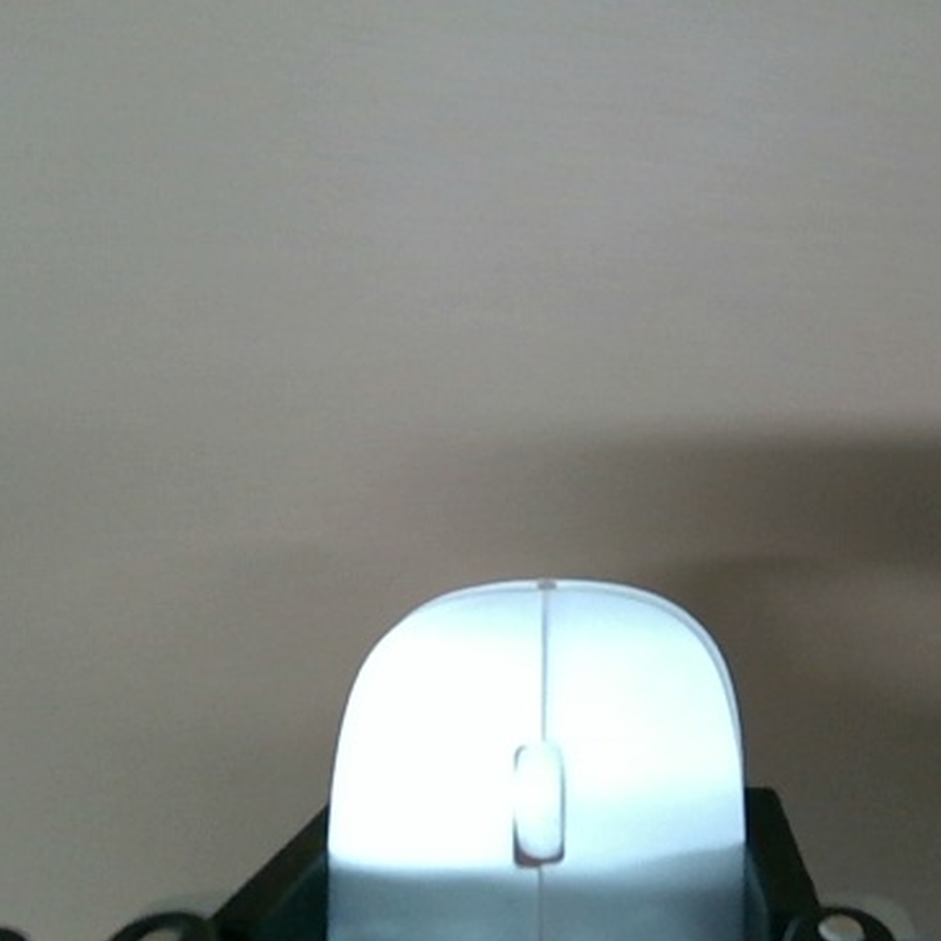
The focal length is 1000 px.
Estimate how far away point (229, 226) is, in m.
0.229
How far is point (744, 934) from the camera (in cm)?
13.4
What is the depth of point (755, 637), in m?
0.231
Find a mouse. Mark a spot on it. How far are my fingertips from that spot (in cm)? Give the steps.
Where the fingertips would meet: pixel (550, 835), depth ≈ 16.4 cm
Mouse: pixel (539, 832), depth ≈ 13.6 cm
Forward = object depth - fingertip depth = 13.6 - 16.4 = -2.8 cm
Right of the fingertips ≈ 0.0 cm
Down from the fingertips ≈ -1.1 cm
Straight-line distance = sqrt(forward^2 + right^2 + down^2) = sqrt((-2.8)^2 + 0.0^2 + (-1.1)^2) = 3.0 cm
